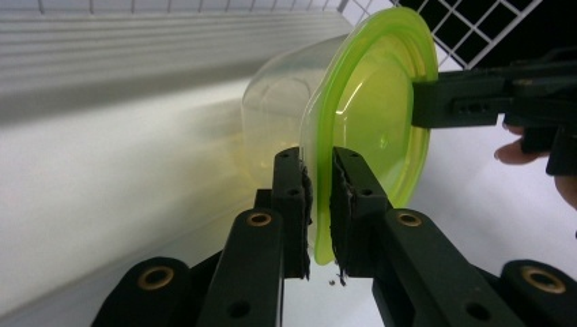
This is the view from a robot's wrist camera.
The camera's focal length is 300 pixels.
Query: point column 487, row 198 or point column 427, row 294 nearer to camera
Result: Point column 427, row 294.
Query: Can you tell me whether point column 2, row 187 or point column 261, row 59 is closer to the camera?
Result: Point column 2, row 187.
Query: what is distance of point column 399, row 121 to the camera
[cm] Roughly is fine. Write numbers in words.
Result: Sixteen centimetres.
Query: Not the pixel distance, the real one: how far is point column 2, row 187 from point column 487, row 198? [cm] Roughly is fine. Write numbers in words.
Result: Thirty-four centimetres.
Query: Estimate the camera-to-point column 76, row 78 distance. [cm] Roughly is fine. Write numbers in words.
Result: Sixteen centimetres.
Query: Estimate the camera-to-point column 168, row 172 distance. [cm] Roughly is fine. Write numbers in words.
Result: Fifteen centimetres.
